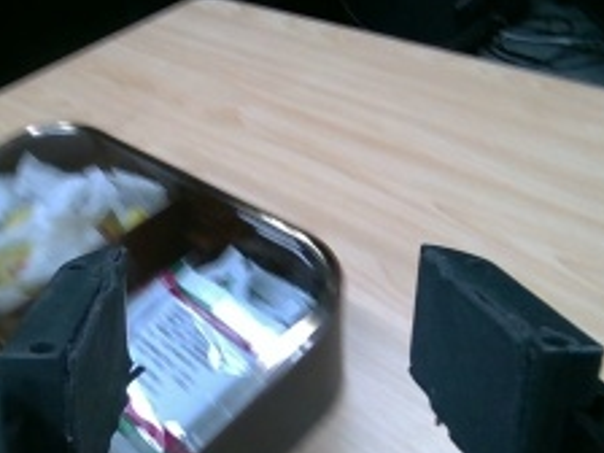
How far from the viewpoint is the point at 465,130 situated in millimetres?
437

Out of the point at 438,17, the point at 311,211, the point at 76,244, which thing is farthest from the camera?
the point at 438,17

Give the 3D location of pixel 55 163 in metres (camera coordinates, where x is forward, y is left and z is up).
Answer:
(0.370, 0.162, 0.042)

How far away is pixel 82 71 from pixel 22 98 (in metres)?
0.07

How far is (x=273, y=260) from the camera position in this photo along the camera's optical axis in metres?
0.30

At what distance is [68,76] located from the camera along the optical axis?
559mm

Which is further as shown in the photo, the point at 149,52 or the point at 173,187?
the point at 149,52

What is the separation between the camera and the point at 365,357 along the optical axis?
0.29 meters

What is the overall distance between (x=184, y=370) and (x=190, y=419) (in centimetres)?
2.1

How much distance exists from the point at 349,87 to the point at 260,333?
12.28 inches

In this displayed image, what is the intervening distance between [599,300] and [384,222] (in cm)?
12.0

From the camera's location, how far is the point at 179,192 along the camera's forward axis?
31.8 centimetres

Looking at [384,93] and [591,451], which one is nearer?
[591,451]

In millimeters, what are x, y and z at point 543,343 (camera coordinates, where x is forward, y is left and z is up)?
(73, -28, -14)

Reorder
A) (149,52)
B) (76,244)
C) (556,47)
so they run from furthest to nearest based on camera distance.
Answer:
(556,47), (149,52), (76,244)

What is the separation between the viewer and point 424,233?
35.9 cm

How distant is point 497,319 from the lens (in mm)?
80

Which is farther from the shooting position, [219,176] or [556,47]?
[556,47]

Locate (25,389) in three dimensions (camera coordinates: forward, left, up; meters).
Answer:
(0.065, 0.033, -0.019)

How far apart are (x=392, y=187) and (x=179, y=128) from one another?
18.3cm

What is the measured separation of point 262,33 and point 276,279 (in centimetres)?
37.3

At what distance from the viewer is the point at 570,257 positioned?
1.107ft

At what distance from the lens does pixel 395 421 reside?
26.6 cm
